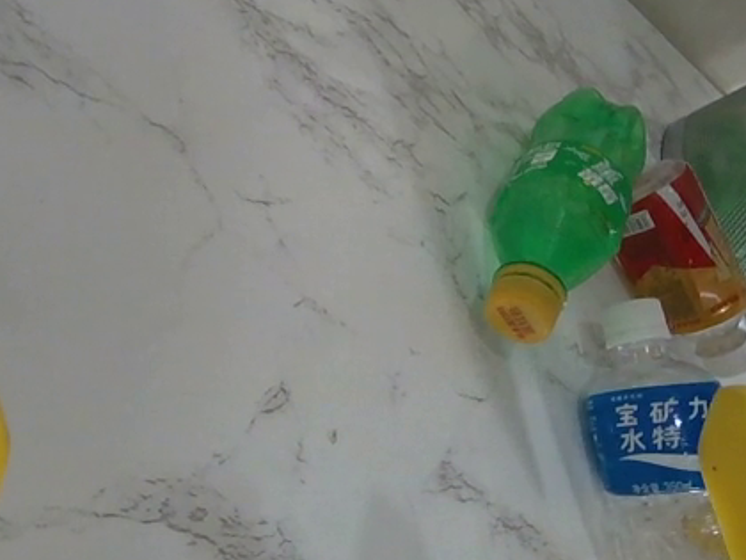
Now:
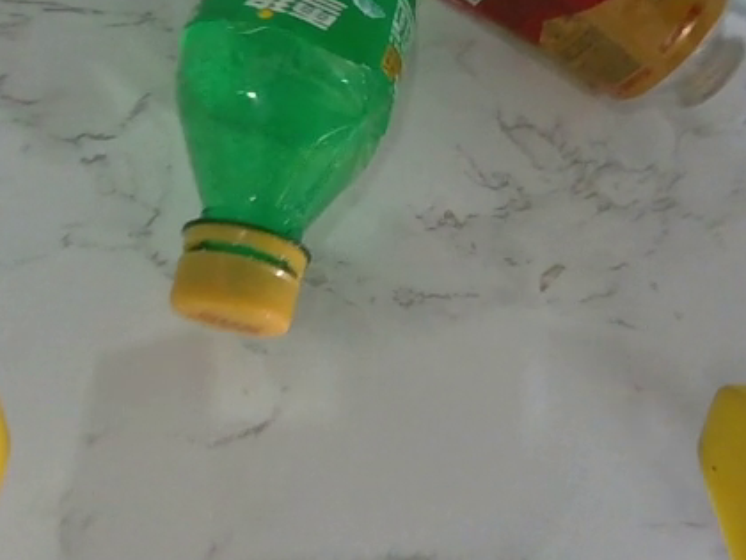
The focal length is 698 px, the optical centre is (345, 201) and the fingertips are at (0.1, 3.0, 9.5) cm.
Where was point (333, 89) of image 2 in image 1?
[602, 233]
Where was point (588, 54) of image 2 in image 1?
[668, 296]
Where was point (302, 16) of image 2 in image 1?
[601, 193]
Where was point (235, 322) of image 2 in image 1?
[524, 321]
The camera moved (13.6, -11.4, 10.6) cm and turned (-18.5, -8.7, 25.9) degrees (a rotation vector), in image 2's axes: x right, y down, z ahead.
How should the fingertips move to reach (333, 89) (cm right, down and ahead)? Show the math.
Match in image 1: (602, 233)
Lens distortion: small
Corrected for the turn = (602, 233) rotated by (18.5, 8.7, -25.9) degrees = (682, -158)
Parallax in x = 682 - 333 = 349 px
Pixels from centre = 682 - 345 = 337 px
Depth = (focal length * move right - pixels from centre * move ahead) / parallax = (698 * 13.6 - 337 * 10.6) / 349 = (9492.8 - 3572.2) / 349 = 5920.6 / 349 = 17.0 cm
Right of the camera = (x - centre x) * depth / focal length = (333 - 345) * 17.0 / 698 = -0.3 cm
Down from the camera = (y - centre y) * depth / focal length = (89 - 201) * 17.0 / 698 = -2.7 cm
From the fingertips = (right, down, depth) - fingertips = (-0.3, -2.7, 17.0) - (0.1, 3.0, 9.5) = (-0.4, -5.7, 7.5) cm
Is that point where the fingertips would close? no
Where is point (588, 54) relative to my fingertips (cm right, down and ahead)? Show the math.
Match in image 1: (668, 296)
Lens distortion: small
Corrected for the turn = (668, 296) rotated by (18.5, 8.7, -25.9) degrees = (780, -126)
Parallax in x = 780 - 588 = 192 px
Pixels from centre = 780 - 345 = 435 px
Depth = (focal length * move right - pixels from centre * move ahead) / parallax = (698 * 13.6 - 435 * 10.6) / 192 = (9492.8 - 4611) / 192 = 4881.8 / 192 = 25.4 cm
Right of the camera = (x - centre x) * depth / focal length = (588 - 345) * 25.4 / 698 = 8.8 cm
Down from the camera = (y - centre y) * depth / focal length = (54 - 201) * 25.4 / 698 = -5.3 cm
From the fingertips = (right, down, depth) - fingertips = (8.8, -5.3, 25.4) - (0.1, 3.0, 9.5) = (8.7, -8.3, 15.9) cm
Is that point where the fingertips would close? no
